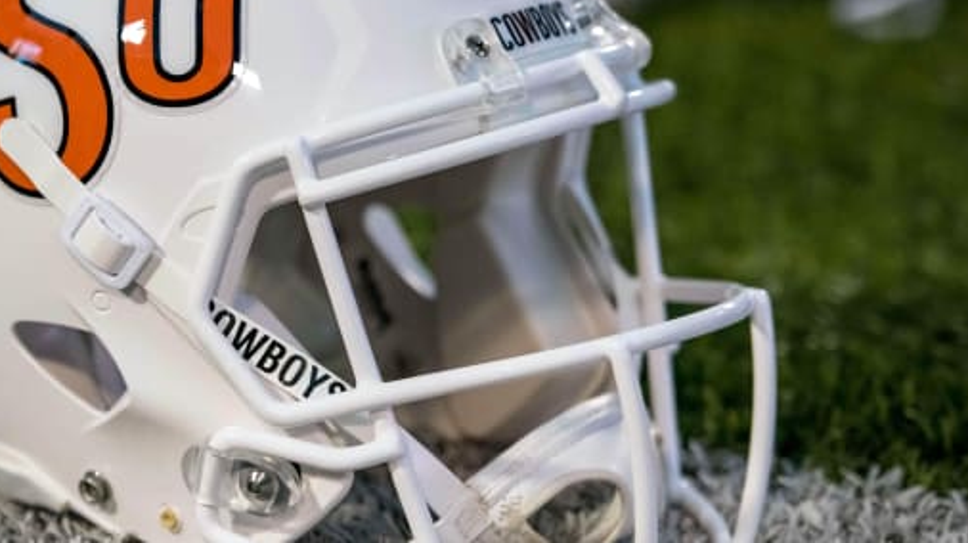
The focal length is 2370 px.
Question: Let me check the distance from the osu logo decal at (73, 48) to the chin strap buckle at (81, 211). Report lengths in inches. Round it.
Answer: The osu logo decal at (73, 48) and the chin strap buckle at (81, 211) are 2 inches apart.

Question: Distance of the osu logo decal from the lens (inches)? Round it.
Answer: The estimated depth of the osu logo decal from the camera is 31 inches.

